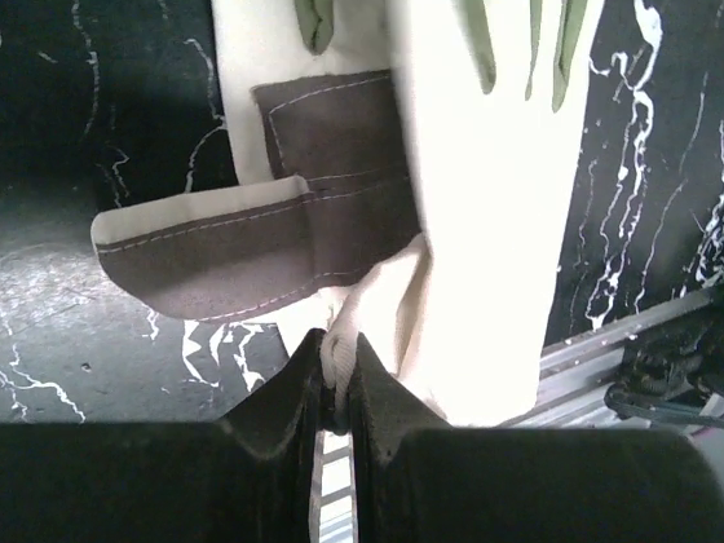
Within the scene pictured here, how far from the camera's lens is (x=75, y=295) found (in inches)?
6.49

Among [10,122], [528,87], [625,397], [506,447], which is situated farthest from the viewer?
[625,397]

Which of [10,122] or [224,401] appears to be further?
[224,401]

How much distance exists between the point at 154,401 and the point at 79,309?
0.049 m

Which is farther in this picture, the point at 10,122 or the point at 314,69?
the point at 314,69

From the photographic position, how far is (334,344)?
13.0 cm

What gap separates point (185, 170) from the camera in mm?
166

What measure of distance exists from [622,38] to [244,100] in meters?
0.180

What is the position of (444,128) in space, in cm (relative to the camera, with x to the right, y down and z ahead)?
(2.9, -5.0, 18.1)

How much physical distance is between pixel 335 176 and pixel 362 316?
0.206 ft

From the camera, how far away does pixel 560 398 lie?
0.339 meters

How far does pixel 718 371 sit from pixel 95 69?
1.405 ft

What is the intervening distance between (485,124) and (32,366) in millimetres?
183

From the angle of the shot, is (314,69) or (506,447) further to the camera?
(314,69)

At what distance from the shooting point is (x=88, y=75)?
5.62 inches

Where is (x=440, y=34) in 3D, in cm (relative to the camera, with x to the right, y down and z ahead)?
(2.6, -7.8, 16.8)

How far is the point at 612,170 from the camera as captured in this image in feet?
0.886

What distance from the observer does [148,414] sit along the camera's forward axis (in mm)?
196

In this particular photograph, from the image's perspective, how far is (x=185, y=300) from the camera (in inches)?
6.54

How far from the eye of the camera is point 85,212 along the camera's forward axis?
157 millimetres

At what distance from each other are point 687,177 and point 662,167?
29mm

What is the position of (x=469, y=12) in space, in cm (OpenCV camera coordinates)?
(3.6, -8.6, 17.0)

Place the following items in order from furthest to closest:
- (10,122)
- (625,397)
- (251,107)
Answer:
(625,397), (251,107), (10,122)
